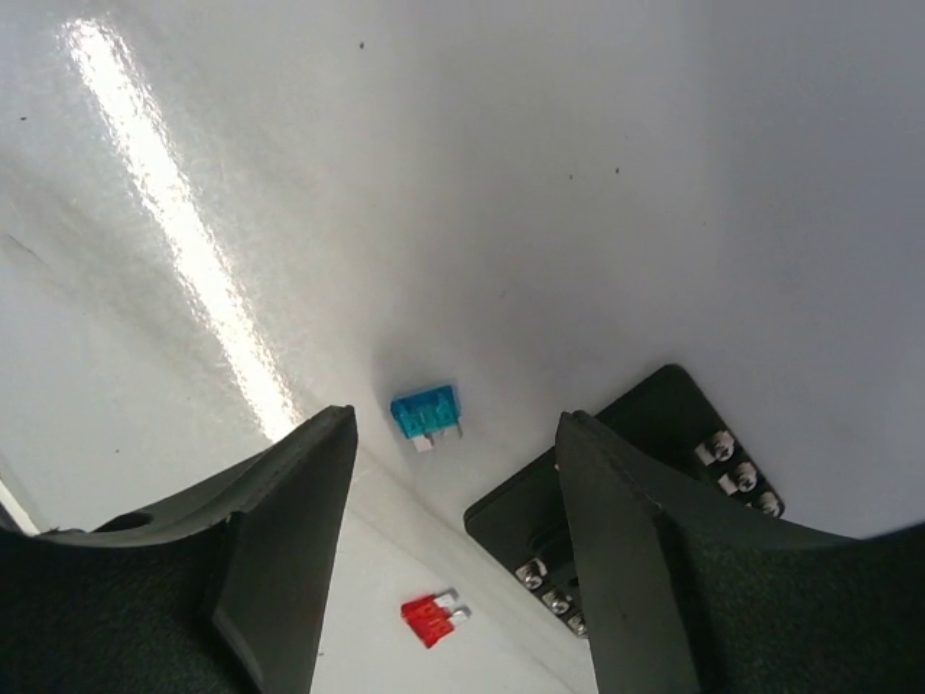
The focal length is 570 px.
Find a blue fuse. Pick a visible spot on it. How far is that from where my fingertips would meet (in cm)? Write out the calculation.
Where the fingertips would meet: at (444, 419), depth ~ 14.9 cm
Blue fuse: at (425, 412), depth ~ 16.9 cm
Ahead = object depth - fingertip depth = 16.9 - 14.9 = 2.0 cm
Right of the fingertips ~ -0.6 cm
Down from the fingertips ~ 0.0 cm
Total distance = sqrt(ahead**2 + right**2 + down**2) = sqrt(2.0**2 + (-0.6)**2 + 0.0**2) = 2.1 cm
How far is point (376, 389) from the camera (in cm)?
16.8
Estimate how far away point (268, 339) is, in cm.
16.0
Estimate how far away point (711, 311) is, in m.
0.164
